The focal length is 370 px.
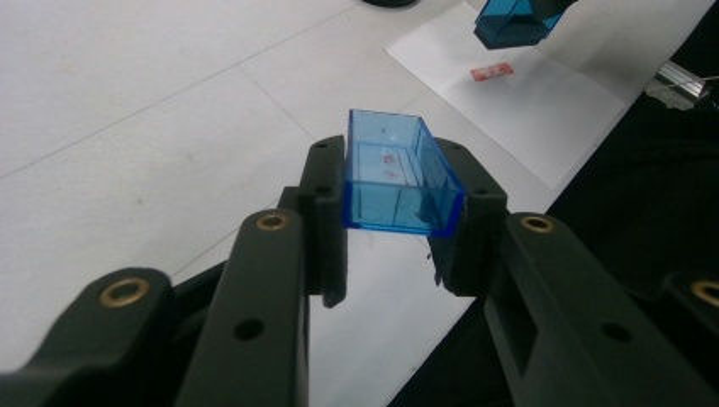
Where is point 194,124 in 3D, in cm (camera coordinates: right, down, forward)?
(-9.3, -4.5, 20.7)

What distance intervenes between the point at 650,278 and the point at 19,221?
0.332 meters

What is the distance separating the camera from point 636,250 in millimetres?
226

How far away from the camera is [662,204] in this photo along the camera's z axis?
246 mm

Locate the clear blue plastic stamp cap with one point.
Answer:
[399, 180]

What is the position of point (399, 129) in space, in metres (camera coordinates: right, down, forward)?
(0.014, -0.027, 0.133)

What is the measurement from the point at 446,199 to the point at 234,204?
0.430ft

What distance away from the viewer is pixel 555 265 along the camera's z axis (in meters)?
0.066

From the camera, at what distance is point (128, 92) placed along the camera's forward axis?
0.688 feet

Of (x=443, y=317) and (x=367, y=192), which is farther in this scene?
(x=443, y=317)

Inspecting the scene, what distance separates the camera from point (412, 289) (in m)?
0.185

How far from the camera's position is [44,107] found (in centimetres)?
19.6

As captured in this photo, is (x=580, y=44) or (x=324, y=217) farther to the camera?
(x=580, y=44)

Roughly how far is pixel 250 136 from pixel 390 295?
11.8cm

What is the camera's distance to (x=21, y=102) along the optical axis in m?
0.194

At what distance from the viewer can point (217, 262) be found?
0.572ft

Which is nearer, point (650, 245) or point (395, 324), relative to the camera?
point (395, 324)

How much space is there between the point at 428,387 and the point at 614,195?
0.616 ft
